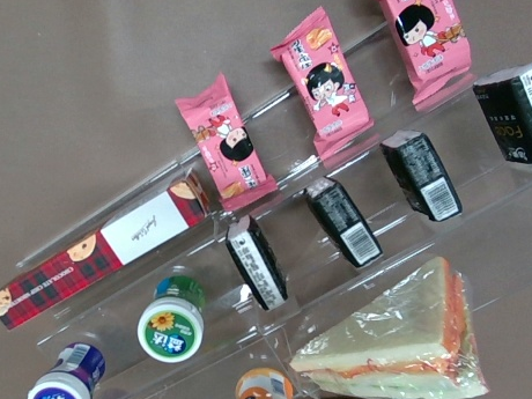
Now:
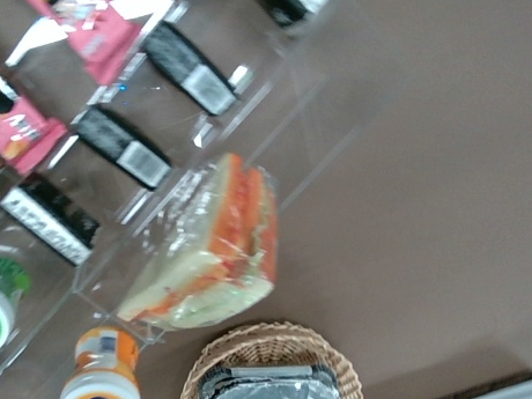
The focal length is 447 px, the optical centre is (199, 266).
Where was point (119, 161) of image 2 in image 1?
[342, 235]
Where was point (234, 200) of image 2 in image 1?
[451, 303]
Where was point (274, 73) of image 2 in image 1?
[464, 186]
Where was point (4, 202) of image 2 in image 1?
[233, 239]
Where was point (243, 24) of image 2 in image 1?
[451, 138]
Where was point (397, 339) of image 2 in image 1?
out of view
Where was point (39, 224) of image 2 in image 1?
[252, 266]
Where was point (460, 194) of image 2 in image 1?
out of view
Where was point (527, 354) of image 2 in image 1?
out of view
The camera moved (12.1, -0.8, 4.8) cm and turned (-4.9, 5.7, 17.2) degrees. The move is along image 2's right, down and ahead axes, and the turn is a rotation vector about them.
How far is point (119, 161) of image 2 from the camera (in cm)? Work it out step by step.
Match in image 1: (342, 235)
Lens distortion: small
Corrected for the turn = (342, 235) rotated by (4.9, -5.7, -17.2) degrees = (276, 164)
Disparity in x = 276 - 119 = 157 px
Pixels from centre = 276 - 199 = 77 px
Depth = (focal length × move right - pixels from centre × move ahead) / disparity = (447 × 12.1 - 77 × 4.8) / 157 = (5408.7 - 369.6) / 157 = 5039.1 / 157 = 32.1 cm
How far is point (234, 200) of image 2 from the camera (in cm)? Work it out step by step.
Match in image 1: (451, 303)
Lens distortion: small
Corrected for the turn = (451, 303) rotated by (4.9, -5.7, -17.2) degrees = (391, 198)
Disparity in x = 391 - 234 = 157 px
Pixels from centre = 391 - 199 = 192 px
Depth = (focal length × move right - pixels from centre × move ahead) / disparity = (447 × 12.1 - 192 × 4.8) / 157 = (5408.7 - 921.6) / 157 = 4487.1 / 157 = 28.6 cm
